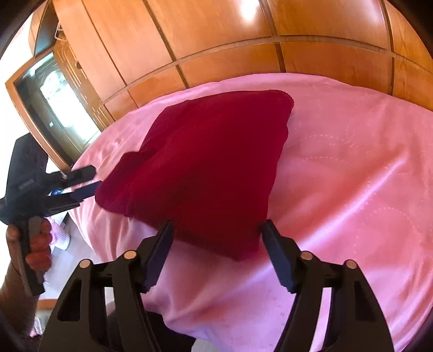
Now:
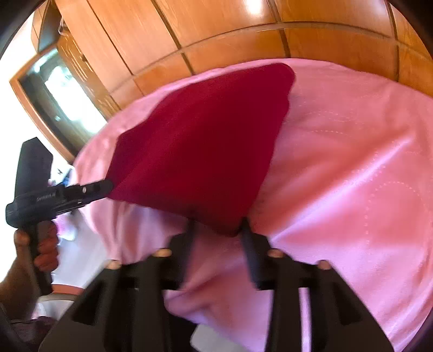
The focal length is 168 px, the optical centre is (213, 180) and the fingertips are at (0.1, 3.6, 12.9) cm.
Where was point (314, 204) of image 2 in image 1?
[309, 235]
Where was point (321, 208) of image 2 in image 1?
[314, 239]
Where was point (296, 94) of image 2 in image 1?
[292, 116]
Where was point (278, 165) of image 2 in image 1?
[275, 196]
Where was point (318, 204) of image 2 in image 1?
[312, 235]
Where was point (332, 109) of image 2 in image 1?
[327, 131]
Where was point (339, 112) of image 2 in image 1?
[334, 134]
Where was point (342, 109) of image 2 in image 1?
[337, 130]
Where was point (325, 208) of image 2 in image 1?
[318, 239]
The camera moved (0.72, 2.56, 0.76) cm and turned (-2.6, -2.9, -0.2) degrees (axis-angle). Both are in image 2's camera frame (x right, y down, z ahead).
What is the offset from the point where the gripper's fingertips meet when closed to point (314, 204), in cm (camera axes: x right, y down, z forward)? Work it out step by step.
Same point in image 1: (309, 235)
Lens distortion: too large to triangulate
Estimated depth ≈ 13.0 cm
Right of the camera ≈ 9.0 cm
Down from the camera ≈ 2.1 cm
Offset = (right, down, depth) - fingertips = (9.0, 2.1, 13.0) - (0.1, 3.6, 12.9) = (8.9, -1.5, 0.1) cm
Between the fingers? no
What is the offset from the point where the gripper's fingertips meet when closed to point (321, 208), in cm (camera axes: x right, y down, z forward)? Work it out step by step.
Same point in image 1: (314, 239)
Lens distortion: too large to triangulate
Estimated depth ≈ 12.9 cm
Right of the camera ≈ 9.9 cm
Down from the camera ≈ 2.6 cm
Offset = (right, down, depth) - fingertips = (9.9, 2.6, 12.9) - (0.1, 3.6, 12.9) = (9.8, -1.0, 0.0) cm
Between the fingers? no
